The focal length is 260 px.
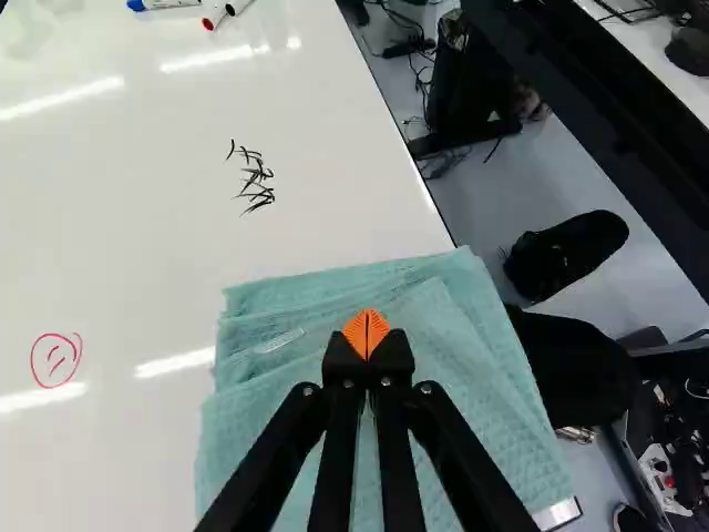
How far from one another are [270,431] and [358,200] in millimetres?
221

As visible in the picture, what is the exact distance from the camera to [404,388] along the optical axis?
130 millimetres

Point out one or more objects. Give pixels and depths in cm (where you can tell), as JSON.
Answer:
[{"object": "red doodle", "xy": [55, 361]}, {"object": "green towel", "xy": [265, 409], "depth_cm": 18.3}]

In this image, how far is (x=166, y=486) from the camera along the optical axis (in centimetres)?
18.4

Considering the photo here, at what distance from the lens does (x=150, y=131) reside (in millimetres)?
309

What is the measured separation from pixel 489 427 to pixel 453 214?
1.114 m

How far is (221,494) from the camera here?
8.4 cm

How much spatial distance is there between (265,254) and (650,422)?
113.2 centimetres

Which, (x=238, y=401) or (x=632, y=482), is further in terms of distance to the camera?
(x=632, y=482)

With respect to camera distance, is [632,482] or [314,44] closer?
[314,44]

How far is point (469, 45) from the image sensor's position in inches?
37.52

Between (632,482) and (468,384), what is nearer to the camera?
(468,384)

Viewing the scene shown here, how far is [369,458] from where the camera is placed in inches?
6.88

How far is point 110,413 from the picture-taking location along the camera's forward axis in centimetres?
20.1

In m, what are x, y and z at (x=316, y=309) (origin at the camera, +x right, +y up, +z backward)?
(-0.040, -0.026, -0.212)

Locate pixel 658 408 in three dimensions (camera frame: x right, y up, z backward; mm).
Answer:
(857, -383, -743)

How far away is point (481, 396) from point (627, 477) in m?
1.142

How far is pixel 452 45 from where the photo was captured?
1007 millimetres
